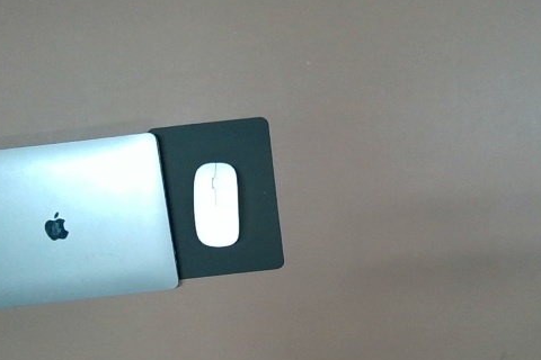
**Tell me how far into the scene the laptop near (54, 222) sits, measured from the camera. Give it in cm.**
about 57.5 centimeters

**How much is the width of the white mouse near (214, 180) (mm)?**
about 58 millimeters

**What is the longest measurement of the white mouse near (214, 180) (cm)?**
about 11.3 centimeters

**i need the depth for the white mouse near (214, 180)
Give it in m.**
about 0.573 meters

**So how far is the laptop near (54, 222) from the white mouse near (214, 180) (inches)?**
about 8.7 inches

